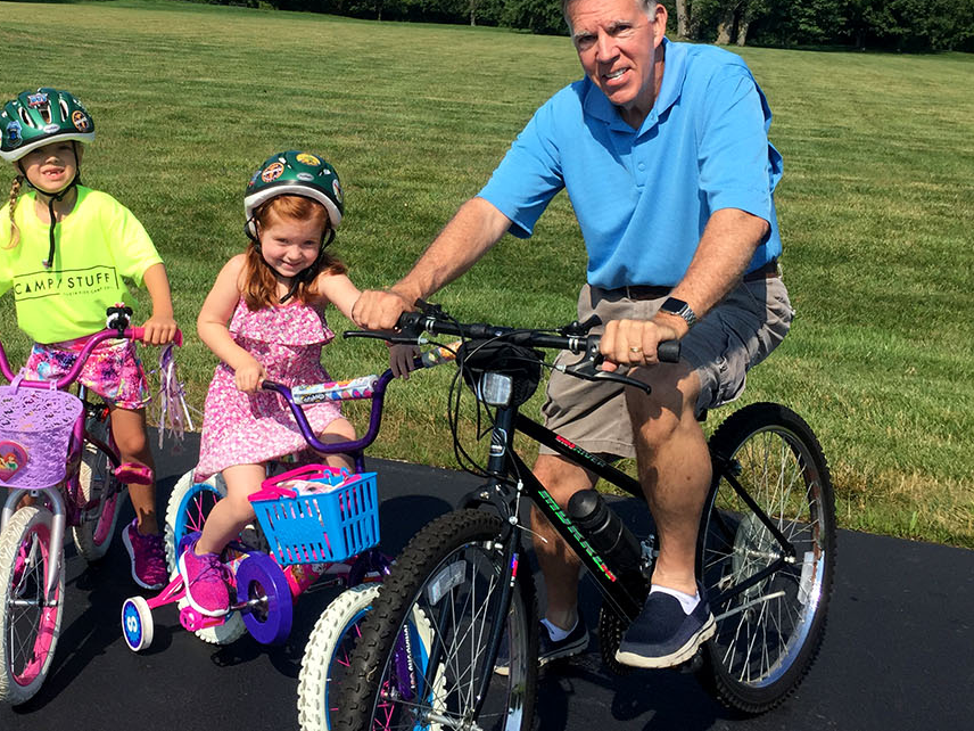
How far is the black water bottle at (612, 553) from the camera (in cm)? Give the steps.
Edges: (573, 494), (648, 591)
Real size ≈ 33.2 cm
Size in the image = √((648 - 573)² + (591 - 494)²) = 123 px
Focal length ≈ 1270 px
Distance = focal length × real size / size in the image = 1270 × 33.2 / 123 = 342.8 cm
